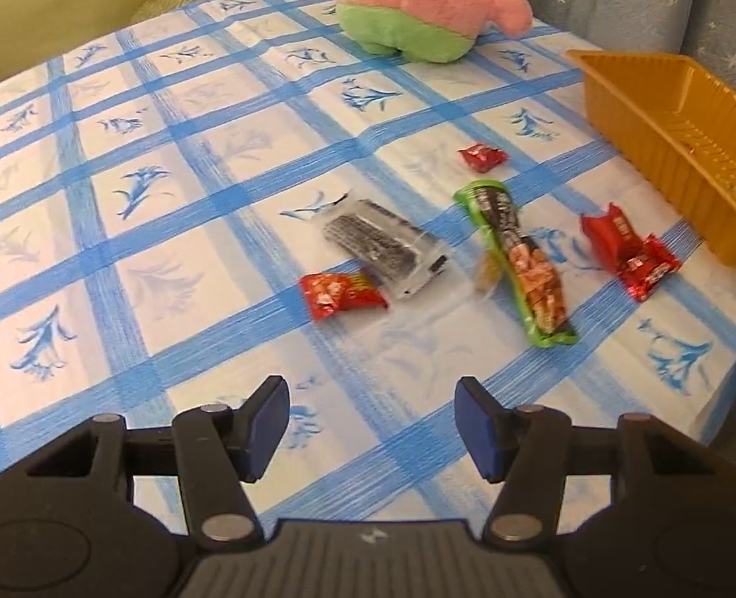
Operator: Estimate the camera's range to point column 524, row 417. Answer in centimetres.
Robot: Somewhere near 9.8 centimetres.
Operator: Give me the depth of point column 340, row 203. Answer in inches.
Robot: Around 13.0 inches.
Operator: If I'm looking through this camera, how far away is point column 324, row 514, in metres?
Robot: 0.223 metres, roughly.
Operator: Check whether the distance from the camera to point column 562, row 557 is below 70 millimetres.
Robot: Yes.
